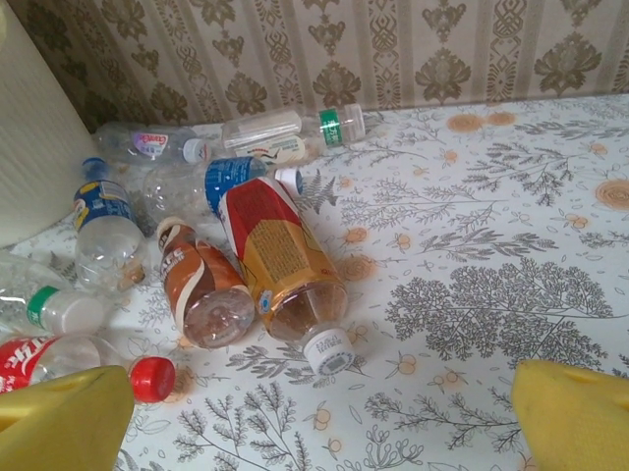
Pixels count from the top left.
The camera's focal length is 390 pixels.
The distance between the lens and the red-and-orange bottle @ [280, 254] is 27.8 cm.
Looking through the camera, the spot at [11, 345] is about 27.6 cm away.
For the brown bottle @ [197, 285] versus the spot at [508, 206], closer to the camera is the brown bottle @ [197, 285].
In the depth comparison of the spot at [596, 260] and the spot at [146, 270], the closer one is the spot at [596, 260].
Measured point to point, the brown bottle @ [197, 285] and the red-and-orange bottle @ [280, 254] are 6.4 cm apart.
The range from the camera to the spot at [597, 365] is 24.2 cm.
Looking through the camera, the spot at [385, 431] is about 24.2 cm away.
The range from the camera to the spot at [68, 342] is 27.9 cm.
